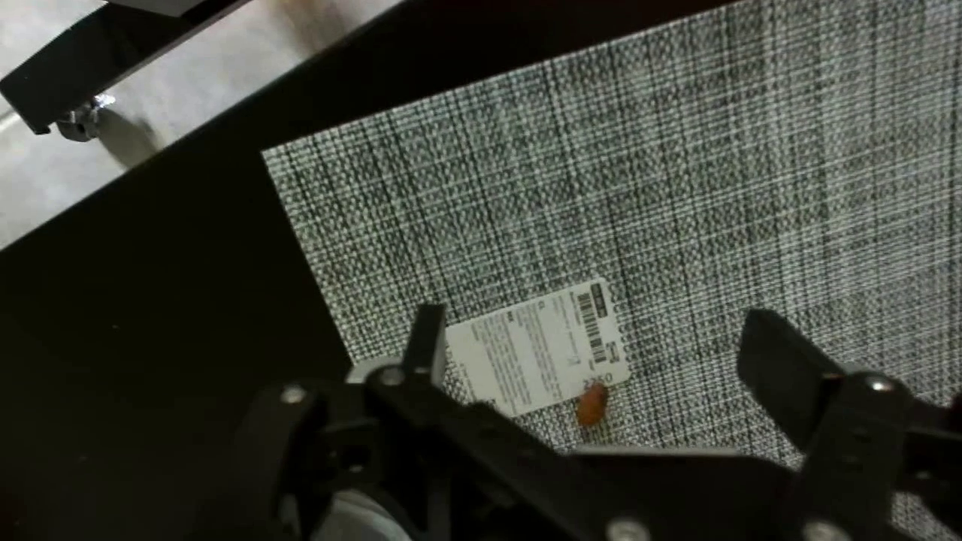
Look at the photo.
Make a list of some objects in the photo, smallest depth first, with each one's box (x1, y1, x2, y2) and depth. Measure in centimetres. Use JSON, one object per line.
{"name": "gray woven placemat", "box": [265, 0, 962, 464], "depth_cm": 19.2}
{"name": "brown almond", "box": [576, 382, 608, 427], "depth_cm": 21.2}

